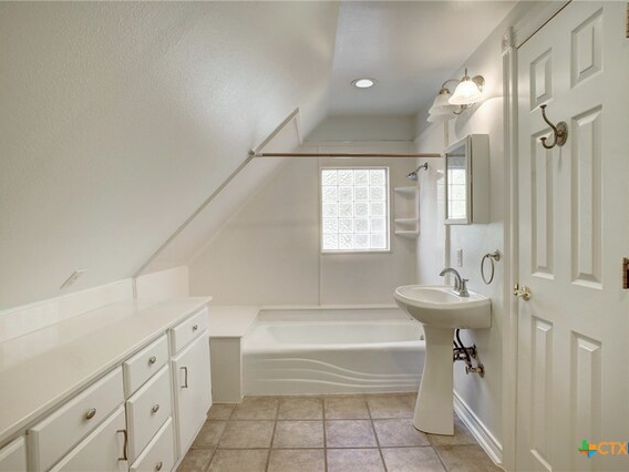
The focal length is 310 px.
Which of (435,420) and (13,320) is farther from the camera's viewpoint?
(435,420)

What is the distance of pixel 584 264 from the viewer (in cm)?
118

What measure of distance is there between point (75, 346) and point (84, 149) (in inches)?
31.6

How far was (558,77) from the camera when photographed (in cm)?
130

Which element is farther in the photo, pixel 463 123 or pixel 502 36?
pixel 463 123

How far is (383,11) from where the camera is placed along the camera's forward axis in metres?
1.65

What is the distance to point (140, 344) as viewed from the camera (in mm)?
1316

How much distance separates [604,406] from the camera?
110 centimetres

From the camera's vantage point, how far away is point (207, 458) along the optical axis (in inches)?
72.0

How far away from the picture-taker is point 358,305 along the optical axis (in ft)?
11.2

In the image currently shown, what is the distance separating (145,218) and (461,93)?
192 cm

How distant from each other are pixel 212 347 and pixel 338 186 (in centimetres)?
206

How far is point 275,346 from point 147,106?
6.62ft

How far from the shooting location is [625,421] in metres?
1.02

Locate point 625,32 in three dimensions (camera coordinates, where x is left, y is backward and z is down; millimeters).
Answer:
(-997, -995, -651)

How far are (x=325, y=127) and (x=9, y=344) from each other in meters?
2.98

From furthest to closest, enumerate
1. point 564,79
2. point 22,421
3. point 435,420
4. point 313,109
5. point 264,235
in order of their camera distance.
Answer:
point 264,235 → point 313,109 → point 435,420 → point 564,79 → point 22,421

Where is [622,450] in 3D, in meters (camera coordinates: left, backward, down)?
(-1.03, -1.03, 0.71)

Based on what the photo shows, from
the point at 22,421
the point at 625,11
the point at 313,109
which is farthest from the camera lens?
the point at 313,109

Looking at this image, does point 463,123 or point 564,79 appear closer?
point 564,79

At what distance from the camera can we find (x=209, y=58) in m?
1.19

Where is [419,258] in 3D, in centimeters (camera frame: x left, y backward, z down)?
(-109, -326, 24)

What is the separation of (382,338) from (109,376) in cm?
258
